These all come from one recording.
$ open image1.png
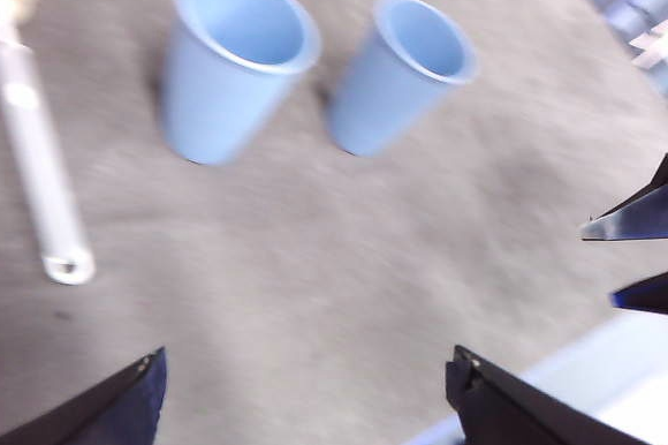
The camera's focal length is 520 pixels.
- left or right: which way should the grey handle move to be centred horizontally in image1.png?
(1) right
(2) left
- (1)
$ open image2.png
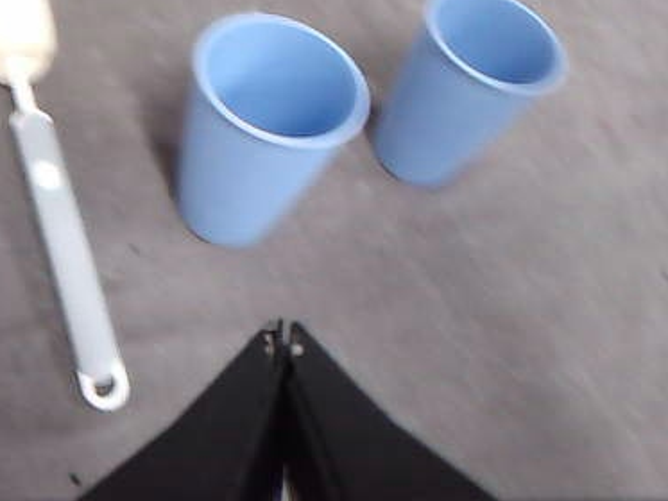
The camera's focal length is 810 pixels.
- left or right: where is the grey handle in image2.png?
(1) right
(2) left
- (2)
